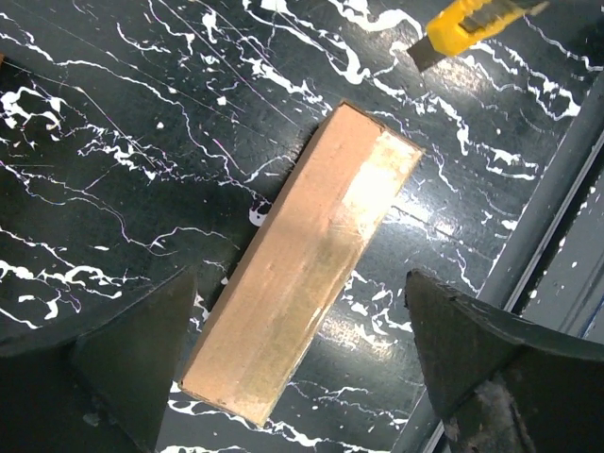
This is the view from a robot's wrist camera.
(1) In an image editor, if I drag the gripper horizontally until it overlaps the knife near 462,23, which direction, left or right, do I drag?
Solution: Right.
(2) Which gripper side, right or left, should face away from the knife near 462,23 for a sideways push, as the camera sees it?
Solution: Left.
